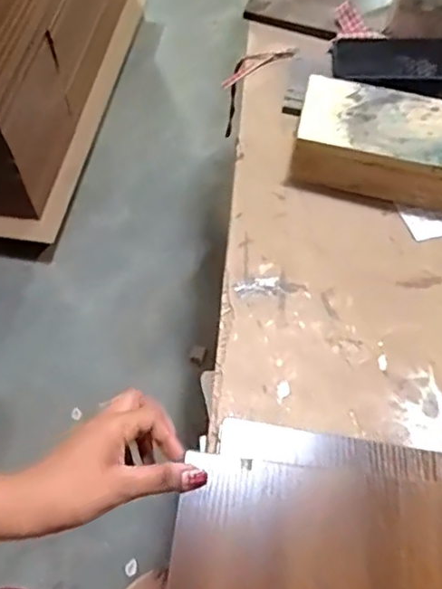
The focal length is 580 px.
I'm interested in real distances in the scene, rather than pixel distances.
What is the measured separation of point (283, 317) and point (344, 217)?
0.500 ft

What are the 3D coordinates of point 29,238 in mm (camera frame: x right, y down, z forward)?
(-548, -163, 1644)

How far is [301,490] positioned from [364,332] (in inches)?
7.18

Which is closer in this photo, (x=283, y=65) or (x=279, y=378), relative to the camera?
(x=279, y=378)

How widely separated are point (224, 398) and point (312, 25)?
56.9 cm

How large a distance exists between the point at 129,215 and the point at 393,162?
3.731ft

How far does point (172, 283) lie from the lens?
5.118 feet

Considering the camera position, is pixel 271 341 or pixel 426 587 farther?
pixel 271 341

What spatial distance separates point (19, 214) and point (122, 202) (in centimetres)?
29.4

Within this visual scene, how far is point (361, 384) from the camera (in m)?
0.58

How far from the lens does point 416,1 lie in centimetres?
74.0

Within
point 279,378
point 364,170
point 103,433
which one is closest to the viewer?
point 103,433

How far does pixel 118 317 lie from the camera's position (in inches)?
61.38

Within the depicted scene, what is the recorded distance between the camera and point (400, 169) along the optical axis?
0.63 m

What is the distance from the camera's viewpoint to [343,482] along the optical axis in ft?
1.65

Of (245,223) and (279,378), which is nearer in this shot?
(279,378)

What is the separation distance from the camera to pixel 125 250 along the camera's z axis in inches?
63.71

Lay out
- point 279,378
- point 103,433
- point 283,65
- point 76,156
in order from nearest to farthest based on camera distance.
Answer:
1. point 103,433
2. point 279,378
3. point 283,65
4. point 76,156

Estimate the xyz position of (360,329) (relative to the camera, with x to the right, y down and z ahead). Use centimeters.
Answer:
(14.3, 3.4, 61.0)

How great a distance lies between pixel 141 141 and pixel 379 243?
4.628ft

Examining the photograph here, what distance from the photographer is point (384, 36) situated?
0.79m

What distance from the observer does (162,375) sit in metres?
1.48

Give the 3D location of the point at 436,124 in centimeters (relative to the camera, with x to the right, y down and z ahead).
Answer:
(24.8, -19.6, 64.8)
